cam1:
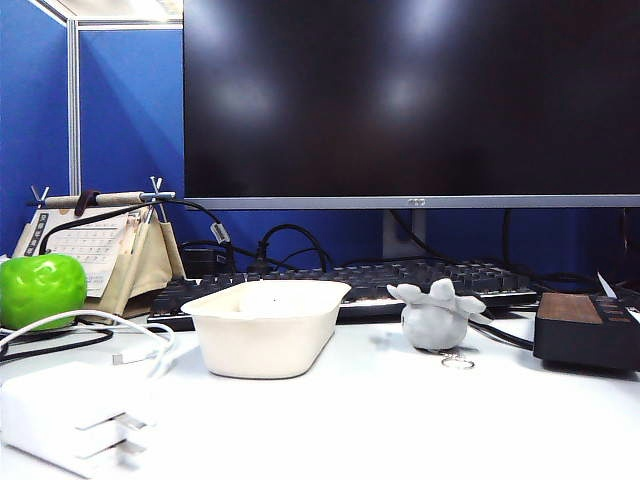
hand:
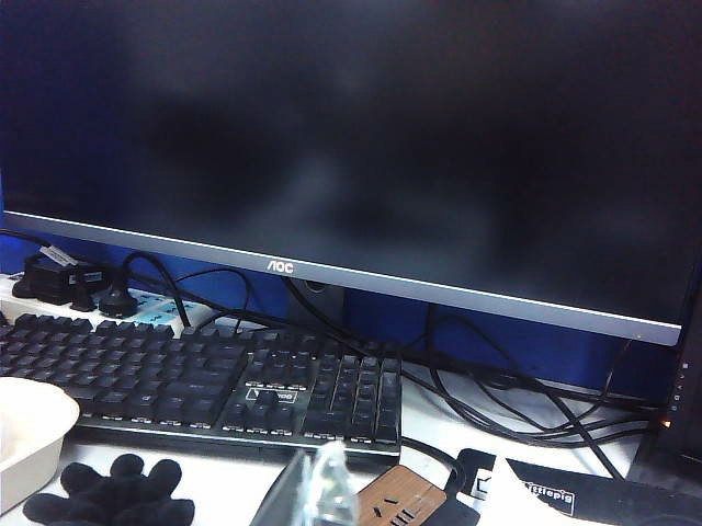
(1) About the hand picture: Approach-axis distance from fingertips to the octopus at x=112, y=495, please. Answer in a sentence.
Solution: Depth-wise, along the approach, the octopus at x=112, y=495 lies in front of the fingers by 112mm.
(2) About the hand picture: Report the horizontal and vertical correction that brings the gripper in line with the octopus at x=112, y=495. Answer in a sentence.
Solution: To line the gripper up with the octopus at x=112, y=495, it should move 136mm to the left and 187mm down.
